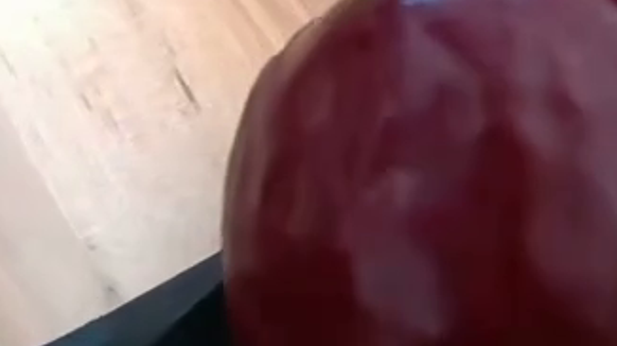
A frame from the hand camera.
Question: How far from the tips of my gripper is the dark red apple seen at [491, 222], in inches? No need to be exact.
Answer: 2 in.

